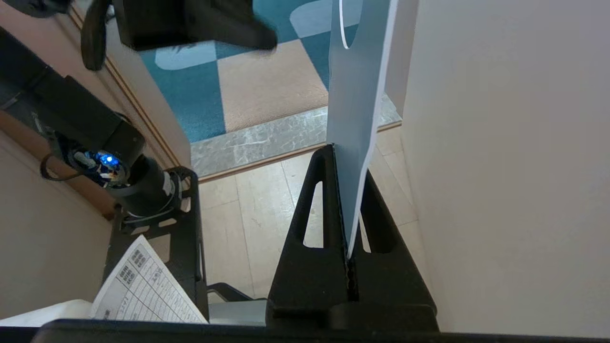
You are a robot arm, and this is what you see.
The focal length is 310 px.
From the camera, how far is the point at (235,161)?
1: 50.6 inches
2: 28.4 inches
3: 160.5 inches
4: 90.1 inches
Answer: 1
Can you tell me which is farther away, the point at (122,139) or the point at (166,280)?
1: the point at (166,280)
2: the point at (122,139)
Answer: 2
Please compare the point at (476,131) and the point at (47,78) and say which is nearer to the camera.
1: the point at (47,78)
2: the point at (476,131)
Answer: 1
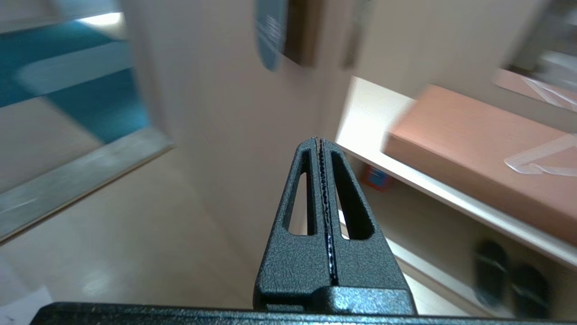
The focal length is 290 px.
From the camera, how far is the point at (191,233)?
1: 45.0 inches
2: 22.8 inches
Answer: 1
Can you tell me which is farther away, the sign at (270,31) or the point at (564,234)?
1: the point at (564,234)
2: the sign at (270,31)
Answer: 1
Please compare the point at (40,166) and the point at (289,58) and say which is nearer to the camera.
1: the point at (40,166)
2: the point at (289,58)
Answer: 2
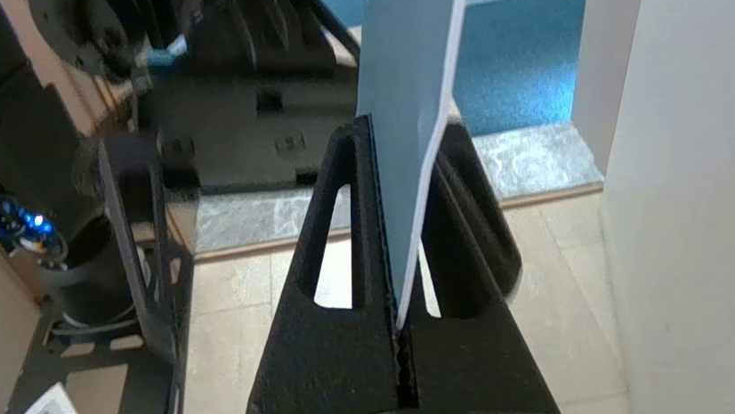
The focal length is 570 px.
From the camera, how far is the point at (682,413)?
1: 41.1 inches
2: 60.2 inches
3: 28.1 inches
4: 19.2 inches
Answer: 3
Can you tell me which is farther away, the point at (561,329) or the point at (673,69)?
1: the point at (673,69)
2: the point at (561,329)
Answer: 2
Please compare the point at (120,346) and the point at (567,263) and say which is nearer to the camera.
1: the point at (567,263)
2: the point at (120,346)
Answer: 2
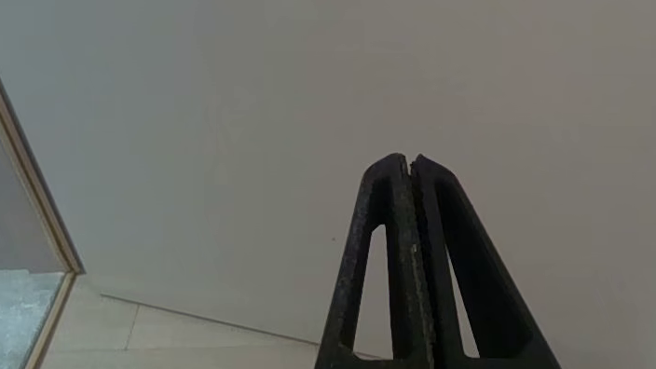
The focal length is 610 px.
From the camera, how far is the beige door at (408,25)?
1: 12.2 inches
2: 23.1 inches
Answer: 2
Can you tell me which is farther away, the point at (158,176) or the point at (642,37)?
1: the point at (642,37)
2: the point at (158,176)
Answer: 2
Please compare the point at (241,57) and the point at (285,364) and say which is nearer to the camera.
1: the point at (285,364)
2: the point at (241,57)
Answer: 2
